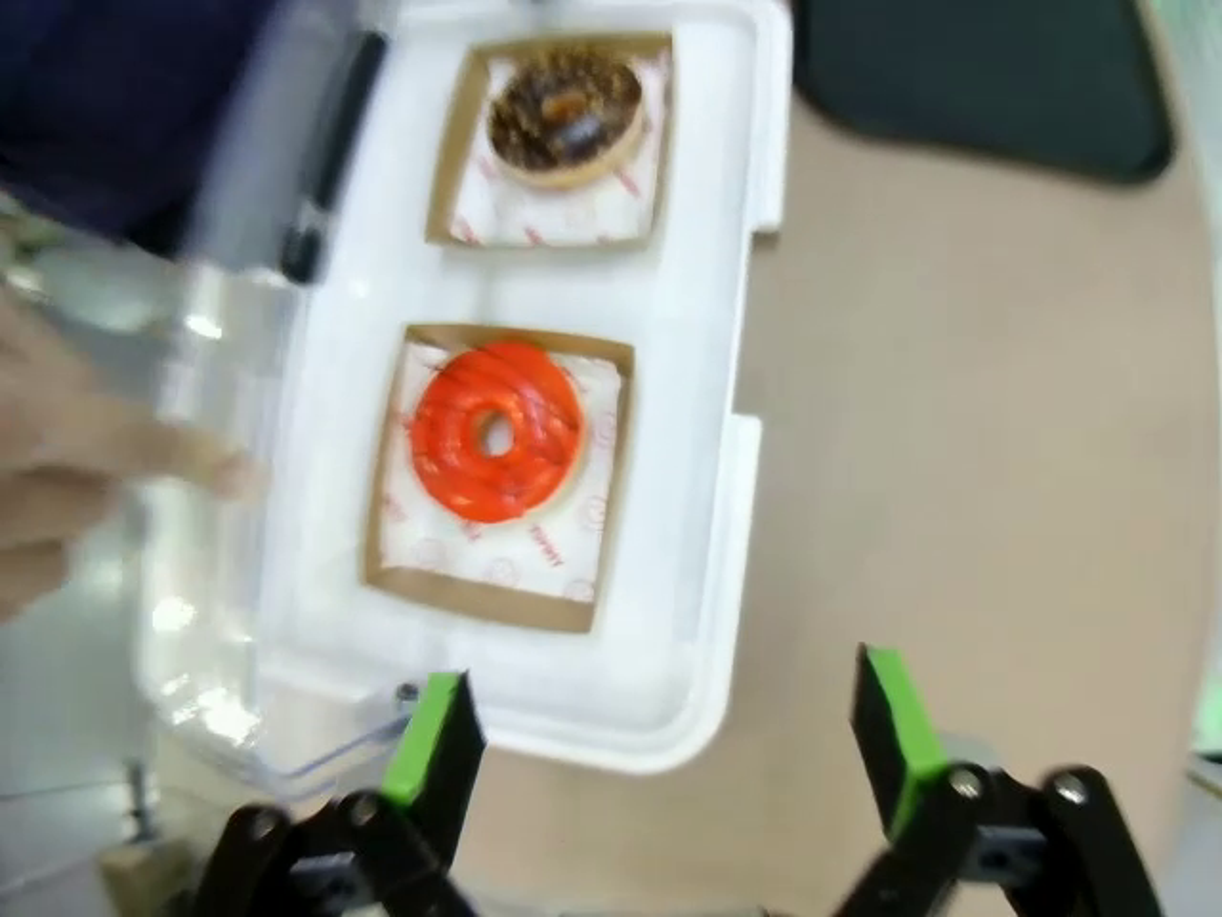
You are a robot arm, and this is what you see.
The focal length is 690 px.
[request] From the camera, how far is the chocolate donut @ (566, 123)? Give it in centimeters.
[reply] approximately 36.5 centimeters
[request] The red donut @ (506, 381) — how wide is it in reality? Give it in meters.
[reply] approximately 0.092 meters
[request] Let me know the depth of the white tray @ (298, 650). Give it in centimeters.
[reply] approximately 38.2 centimeters
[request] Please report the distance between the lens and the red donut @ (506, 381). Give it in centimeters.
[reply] approximately 34.1 centimeters
